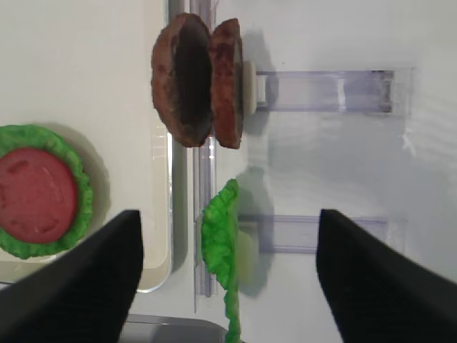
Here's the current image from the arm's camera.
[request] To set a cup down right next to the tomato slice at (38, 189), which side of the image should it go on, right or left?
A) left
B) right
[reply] A) left
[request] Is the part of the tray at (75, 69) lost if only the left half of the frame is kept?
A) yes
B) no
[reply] B) no
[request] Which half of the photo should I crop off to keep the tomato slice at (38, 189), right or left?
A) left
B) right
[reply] B) right
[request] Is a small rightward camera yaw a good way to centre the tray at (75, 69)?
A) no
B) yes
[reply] A) no
